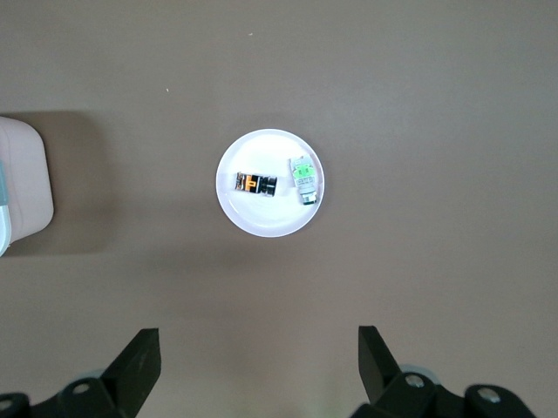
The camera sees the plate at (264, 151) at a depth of 22.8 in.
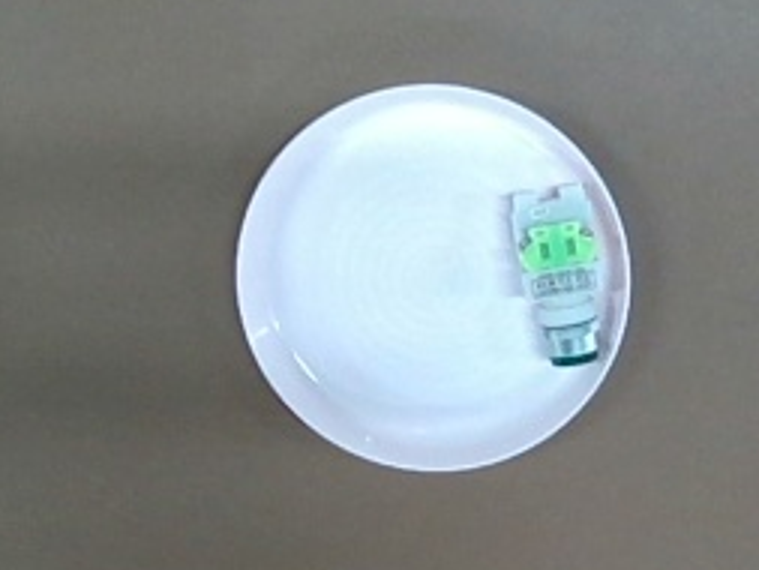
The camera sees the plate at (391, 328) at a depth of 22.2 in.
